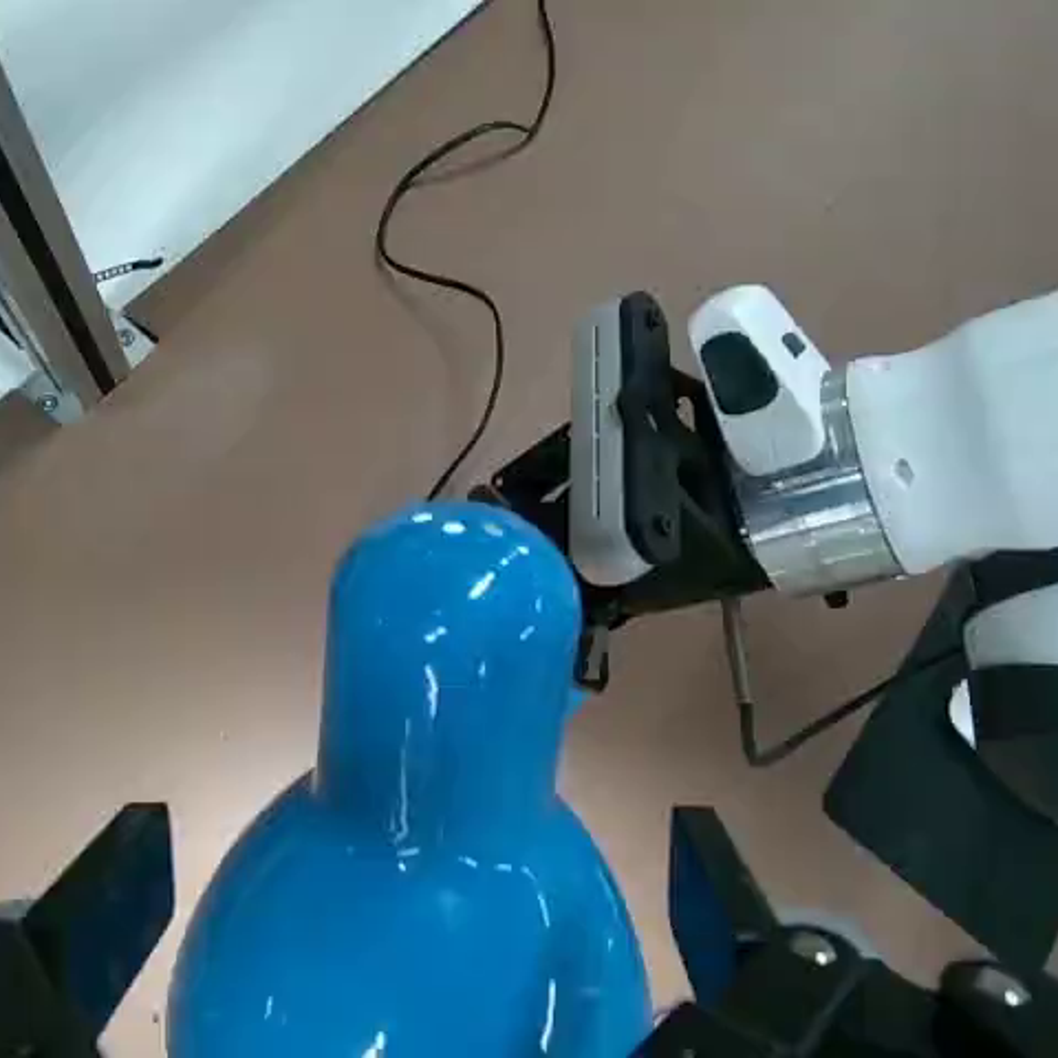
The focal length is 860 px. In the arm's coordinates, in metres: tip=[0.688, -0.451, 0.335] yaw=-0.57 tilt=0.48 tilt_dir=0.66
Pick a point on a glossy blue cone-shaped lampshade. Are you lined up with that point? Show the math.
Glossy blue cone-shaped lampshade: at (424, 884)
Where the gripper would land: (418, 818)
Error right in the image ~ 0.001 m
Error up in the image ~ -0.012 m
Image right, in the arm's axes = (cos(yaw), sin(yaw)) = (cos(-0.57), sin(-0.57)) = (0.842, -0.540)
Image up, in the arm's axes = (-sin(yaw), cos(yaw)) = (0.540, 0.842)
Move = error right * image right + error up * image up = 0.001 * (0.842, -0.540) + (-0.012) * (0.540, 0.842) = (-0.006, -0.011) m
New position = tip + move = (0.688, -0.451) + (-0.006, -0.011) = (0.682, -0.462) m
Distance to move = sqrt((-0.006)**2 + (-0.011)**2) = 0.013 m
Lined up (within 0.02 m)? 0.013 < 0.02, so yes
